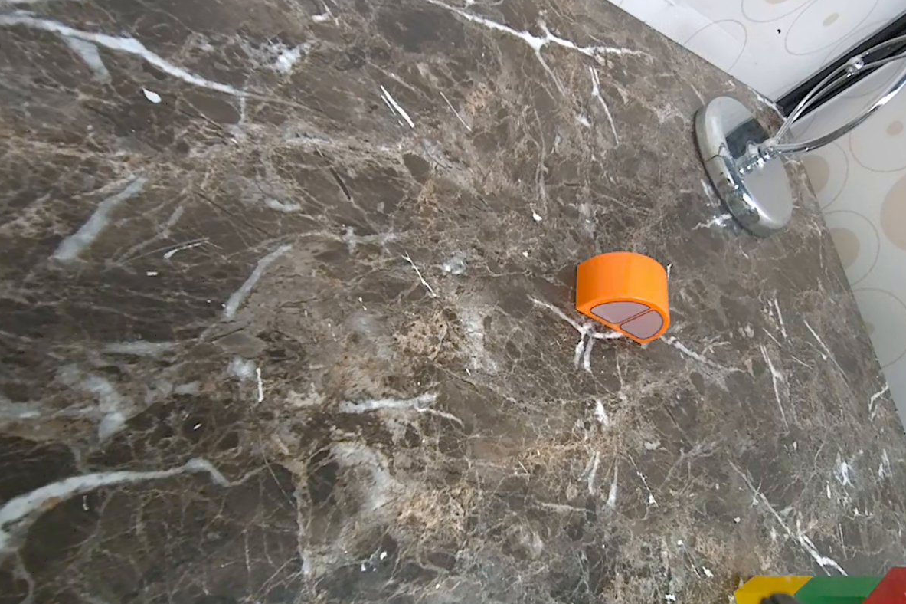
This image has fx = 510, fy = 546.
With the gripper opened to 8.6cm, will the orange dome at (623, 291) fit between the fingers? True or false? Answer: True
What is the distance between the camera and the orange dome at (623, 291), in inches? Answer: Somewhere near 12.1in.
